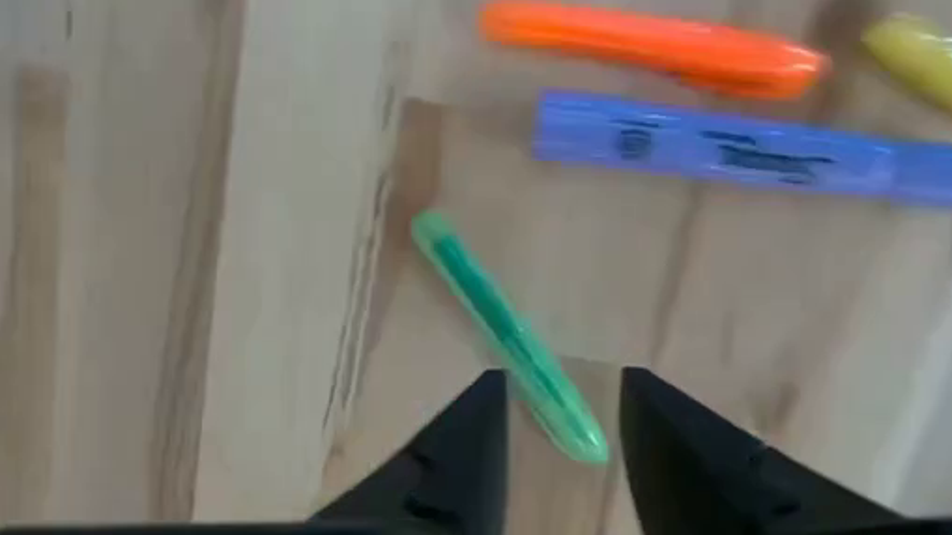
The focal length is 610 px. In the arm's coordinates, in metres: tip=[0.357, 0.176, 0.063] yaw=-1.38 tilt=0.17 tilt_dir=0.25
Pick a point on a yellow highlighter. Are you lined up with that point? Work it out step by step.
Yellow highlighter: pixel (926, 57)
Where the gripper would land: (551, 309)
Error right in the picture ≈ 0.098 m
Error up in the picture ≈ 0.069 m
Picture right, in the arm's axes = (cos(yaw), sin(yaw)) = (cos(-1.38), sin(-1.38)) = (0.190, -0.982)
Picture up, in the arm's axes = (-sin(yaw), cos(yaw)) = (0.982, 0.190)
Move = error right · picture right + error up · picture up = 0.098 · (0.190, -0.982) + 0.069 · (0.982, 0.190) = (0.086, -0.083) m
New position = tip + move = (0.357, 0.176) + (0.086, -0.083) = (0.443, 0.093) m
Length of the move = √(0.086² + (-0.083)²) = 0.120 m
Lined up (within 0.02 m)? 0.120 ≥ 0.02, so no
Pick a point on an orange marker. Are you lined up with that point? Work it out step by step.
Orange marker: pixel (735, 62)
Where the gripper would land: (551, 309)
Error right in the picture ≈ 0.046 m
Error up in the picture ≈ 0.066 m
Picture right, in the arm's axes = (cos(yaw), sin(yaw)) = (cos(-1.38), sin(-1.38)) = (0.190, -0.982)
Picture up, in the arm's axes = (-sin(yaw), cos(yaw)) = (0.982, 0.190)
Move = error right · picture right + error up · picture up = 0.046 · (0.190, -0.982) + 0.066 · (0.982, 0.190) = (0.074, -0.033) m
New position = tip + move = (0.357, 0.176) + (0.074, -0.033) = (0.431, 0.143) m
Length of the move = √(0.074² + (-0.033)²) = 0.081 m
Lined up (within 0.02 m)? 0.081 ≥ 0.02, so no
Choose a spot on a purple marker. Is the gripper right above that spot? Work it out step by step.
Purple marker: pixel (599, 130)
Where the gripper would land: (551, 309)
Error right in the picture ≈ 0.011 m
Error up in the picture ≈ 0.049 m
Picture right, in the arm's axes = (cos(yaw), sin(yaw)) = (cos(-1.38), sin(-1.38)) = (0.190, -0.982)
Picture up, in the arm's axes = (-sin(yaw), cos(yaw)) = (0.982, 0.190)
Move = error right · picture right + error up · picture up = 0.011 · (0.190, -0.982) + 0.049 · (0.982, 0.190) = (0.050, -0.001) m
New position = tip + move = (0.357, 0.176) + (0.050, -0.001) = (0.407, 0.175) m
Length of the move = √(0.050² + (-0.001)²) = 0.050 m
Lined up (within 0.02 m)? 0.050 ≥ 0.02, so no
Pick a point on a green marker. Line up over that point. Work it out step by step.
Green marker: pixel (558, 403)
Where the gripper would land: (551, 309)
Error right in the picture ≈ 0.003 m
Error up in the picture ≈ -0.028 m
Picture right, in the arm's axes = (cos(yaw), sin(yaw)) = (cos(-1.38), sin(-1.38)) = (0.190, -0.982)
Picture up, in the arm's axes = (-sin(yaw), cos(yaw)) = (0.982, 0.190)
Move = error right · picture right + error up · picture up = 0.003 · (0.190, -0.982) + (-0.028) · (0.982, 0.190) = (-0.027, -0.008) m
New position = tip + move = (0.357, 0.176) + (-0.027, -0.008) = (0.330, 0.168) m
Length of the move = √((-0.027)² + (-0.008)²) = 0.028 m
Already lined up (within 0.02 m)? 0.028 ≥ 0.02, so no
